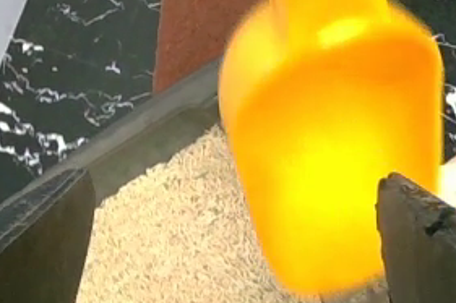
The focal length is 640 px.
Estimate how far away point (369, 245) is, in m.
0.196
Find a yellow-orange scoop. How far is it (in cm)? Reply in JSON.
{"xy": [331, 72], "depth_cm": 14.7}
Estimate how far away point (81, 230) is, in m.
0.144
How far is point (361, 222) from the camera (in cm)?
18.8
